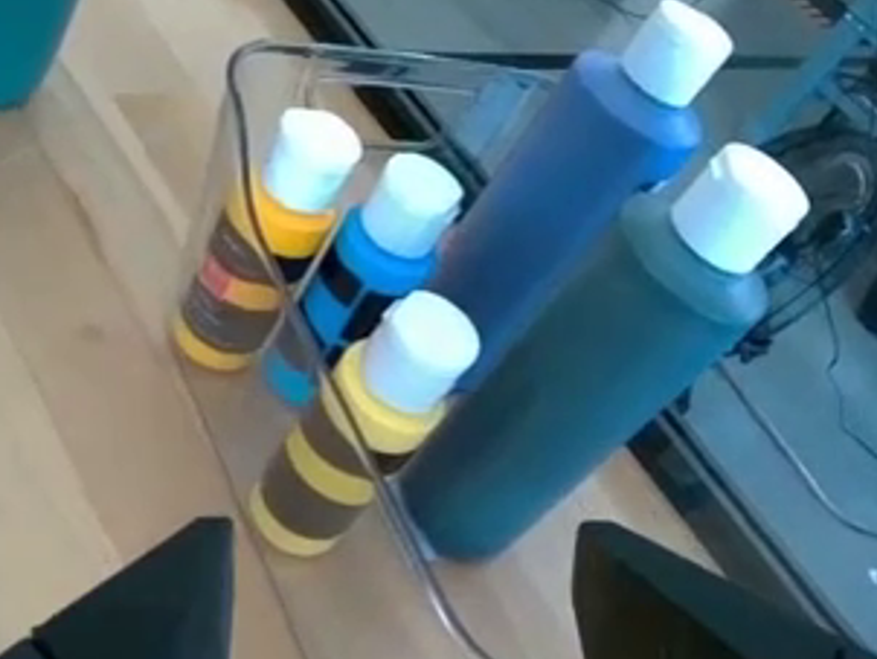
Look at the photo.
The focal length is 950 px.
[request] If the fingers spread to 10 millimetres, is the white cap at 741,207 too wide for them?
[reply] yep
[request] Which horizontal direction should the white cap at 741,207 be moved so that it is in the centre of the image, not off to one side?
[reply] left
